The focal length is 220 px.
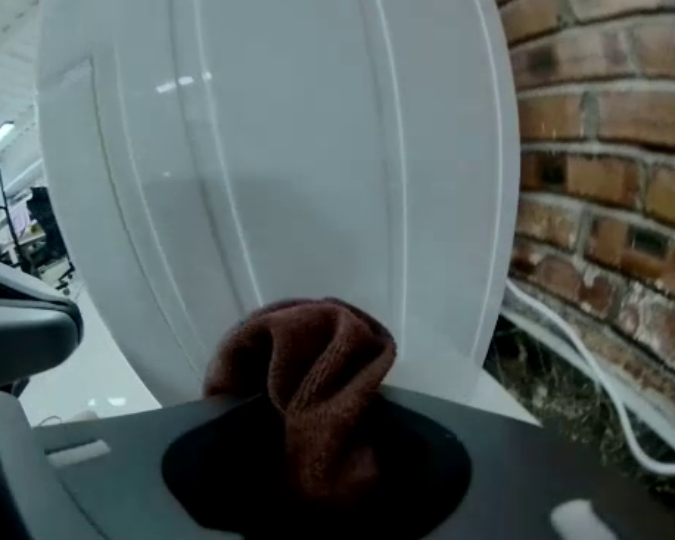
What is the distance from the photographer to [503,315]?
292 mm

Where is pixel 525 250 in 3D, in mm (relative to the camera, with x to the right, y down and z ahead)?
(254, -27, 256)

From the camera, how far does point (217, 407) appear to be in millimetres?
57

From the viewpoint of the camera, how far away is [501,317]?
295mm

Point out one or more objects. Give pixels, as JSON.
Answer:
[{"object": "brown knitted cloth", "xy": [313, 374]}]

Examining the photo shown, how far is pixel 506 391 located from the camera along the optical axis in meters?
0.289

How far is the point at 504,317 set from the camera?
28.9 cm

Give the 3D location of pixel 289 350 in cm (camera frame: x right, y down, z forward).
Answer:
(-1.7, 2.9, 7.7)

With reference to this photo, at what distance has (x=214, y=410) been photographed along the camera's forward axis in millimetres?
55

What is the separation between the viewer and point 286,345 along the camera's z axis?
0.255ft

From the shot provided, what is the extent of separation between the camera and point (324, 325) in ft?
0.271
